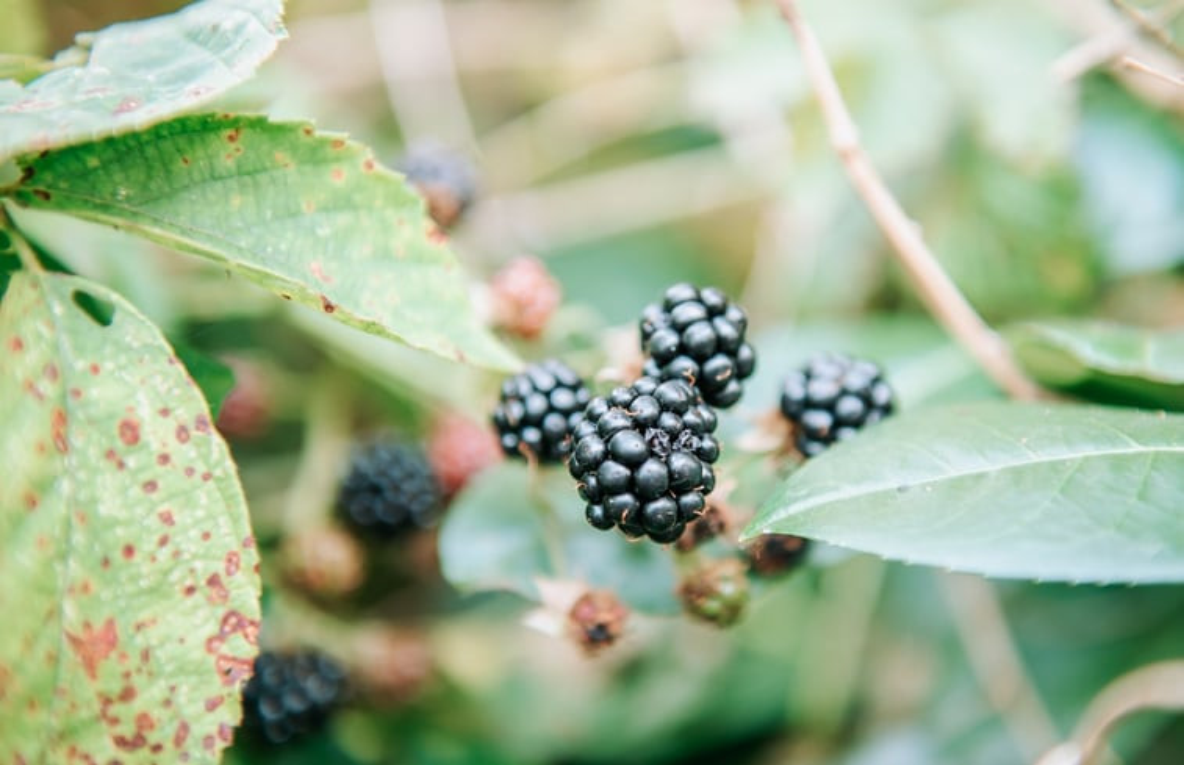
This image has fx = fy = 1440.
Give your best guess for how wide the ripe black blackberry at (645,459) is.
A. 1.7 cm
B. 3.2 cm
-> A
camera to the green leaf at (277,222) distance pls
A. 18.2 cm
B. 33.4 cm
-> A
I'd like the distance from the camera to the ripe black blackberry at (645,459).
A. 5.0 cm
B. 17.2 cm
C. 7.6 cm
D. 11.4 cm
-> B
